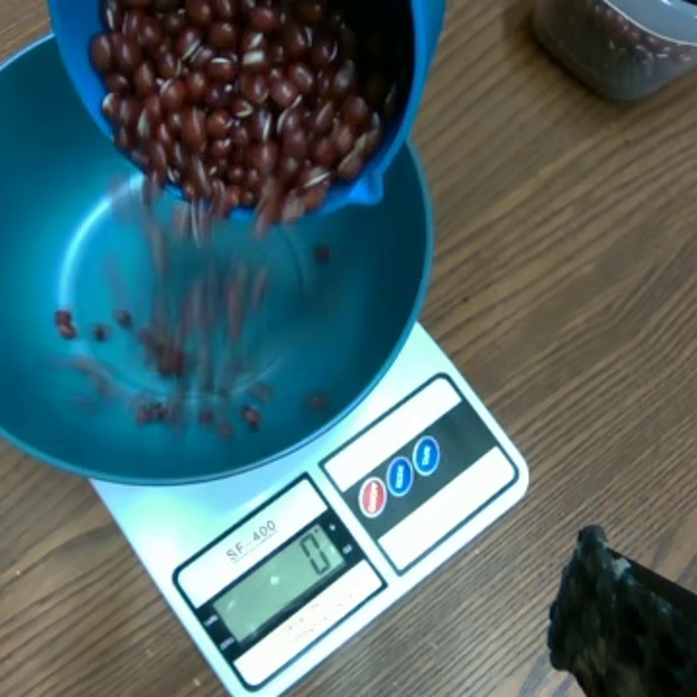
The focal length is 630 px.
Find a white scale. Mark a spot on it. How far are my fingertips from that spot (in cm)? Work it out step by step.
Where the fingertips would meet: pixel (263, 572), depth ~ 9.5 cm
White scale: pixel (287, 548), depth ~ 25.1 cm
Ahead = object depth - fingertip depth = 25.1 - 9.5 = 15.6 cm
Right of the fingertips ~ 0.8 cm
Down from the fingertips ~ 4.6 cm
Distance = sqrt(ahead**2 + right**2 + down**2) = sqrt(15.6**2 + 0.8**2 + 4.6**2) = 16.3 cm
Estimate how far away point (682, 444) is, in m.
0.284
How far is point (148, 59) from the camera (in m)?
0.154
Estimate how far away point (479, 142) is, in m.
0.328
